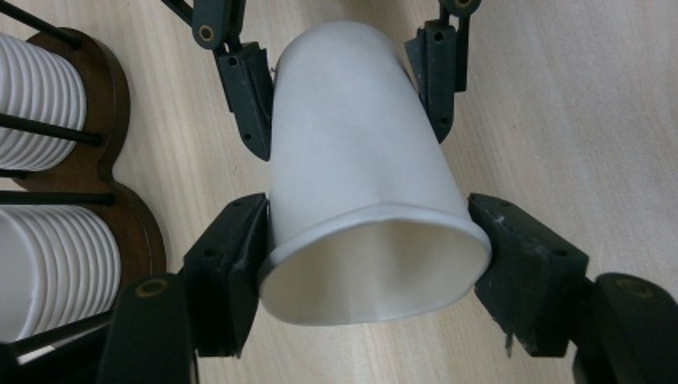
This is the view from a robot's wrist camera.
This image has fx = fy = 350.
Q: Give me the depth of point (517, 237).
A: That's 68 mm.
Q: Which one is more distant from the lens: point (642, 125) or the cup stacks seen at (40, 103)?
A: The cup stacks seen at (40, 103), by depth.
